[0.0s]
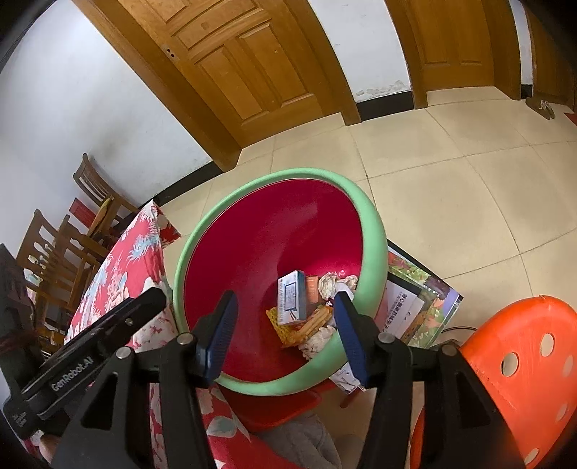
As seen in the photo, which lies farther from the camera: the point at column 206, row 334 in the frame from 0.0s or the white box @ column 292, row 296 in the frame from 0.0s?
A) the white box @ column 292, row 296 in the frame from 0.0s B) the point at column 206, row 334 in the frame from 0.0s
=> A) the white box @ column 292, row 296 in the frame from 0.0s
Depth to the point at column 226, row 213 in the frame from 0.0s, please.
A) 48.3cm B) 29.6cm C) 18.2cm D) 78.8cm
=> B) 29.6cm
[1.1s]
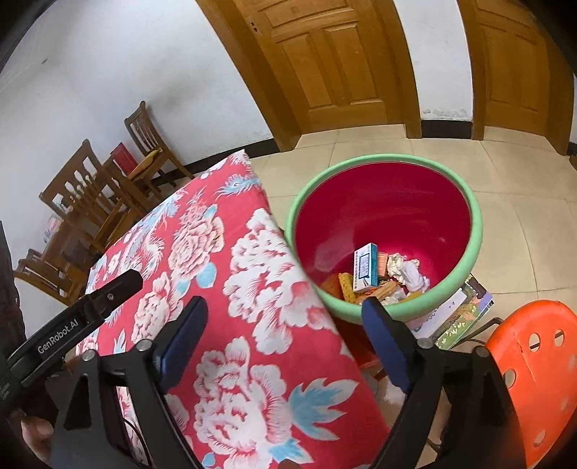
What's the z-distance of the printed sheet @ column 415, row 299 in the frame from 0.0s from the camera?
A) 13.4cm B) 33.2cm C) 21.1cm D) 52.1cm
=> B) 33.2cm
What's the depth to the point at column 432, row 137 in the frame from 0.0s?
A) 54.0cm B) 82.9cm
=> B) 82.9cm
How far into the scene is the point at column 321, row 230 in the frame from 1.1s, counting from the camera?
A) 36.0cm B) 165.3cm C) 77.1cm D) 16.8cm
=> A) 36.0cm
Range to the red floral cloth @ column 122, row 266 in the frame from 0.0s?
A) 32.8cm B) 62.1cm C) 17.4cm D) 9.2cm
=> A) 32.8cm
